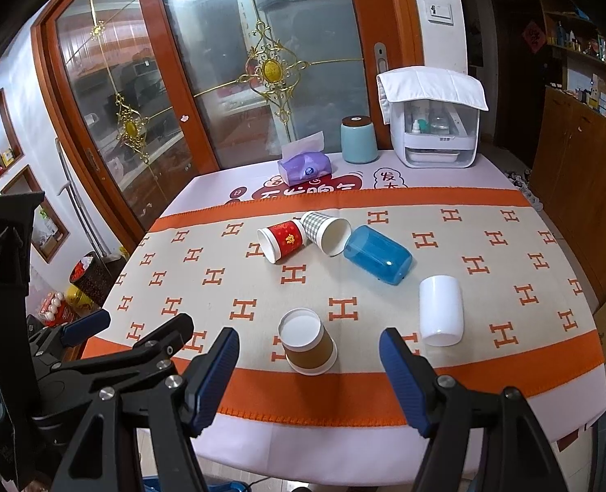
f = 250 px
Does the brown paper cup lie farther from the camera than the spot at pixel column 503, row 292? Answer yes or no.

No

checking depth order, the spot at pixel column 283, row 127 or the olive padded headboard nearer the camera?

I can't answer that: there isn't an olive padded headboard in the photo.

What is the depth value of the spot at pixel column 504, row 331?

27.4 centimeters

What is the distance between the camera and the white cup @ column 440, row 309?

28.6 centimeters

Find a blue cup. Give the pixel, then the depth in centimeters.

column 379, row 260, 37.4 centimeters

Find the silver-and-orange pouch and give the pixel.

I can't see the silver-and-orange pouch here.

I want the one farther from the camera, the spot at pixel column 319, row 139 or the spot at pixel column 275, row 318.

The spot at pixel column 319, row 139

